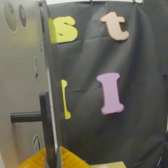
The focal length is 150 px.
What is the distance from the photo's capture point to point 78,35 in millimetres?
1005

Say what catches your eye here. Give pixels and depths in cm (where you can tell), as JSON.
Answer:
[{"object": "short black post", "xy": [25, 117], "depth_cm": 12.0}, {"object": "shoe cabinet door", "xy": [3, 76]}]

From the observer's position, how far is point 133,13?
1020mm

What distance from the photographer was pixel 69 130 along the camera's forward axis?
0.975 m

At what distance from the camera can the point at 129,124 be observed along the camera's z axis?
3.274 feet

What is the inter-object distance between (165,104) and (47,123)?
1.087 meters

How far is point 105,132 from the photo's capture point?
991 millimetres

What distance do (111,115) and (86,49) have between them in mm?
542

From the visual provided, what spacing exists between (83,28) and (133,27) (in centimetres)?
38.2

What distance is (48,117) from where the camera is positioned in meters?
0.118

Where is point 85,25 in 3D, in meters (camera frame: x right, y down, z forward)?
(0.032, -0.495, 1.015)

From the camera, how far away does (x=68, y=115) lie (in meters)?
0.980

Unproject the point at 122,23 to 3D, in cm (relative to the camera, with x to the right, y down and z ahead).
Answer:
(31.3, -52.2, 101.3)

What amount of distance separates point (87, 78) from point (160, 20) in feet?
2.439

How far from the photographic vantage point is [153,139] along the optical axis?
0.986 m
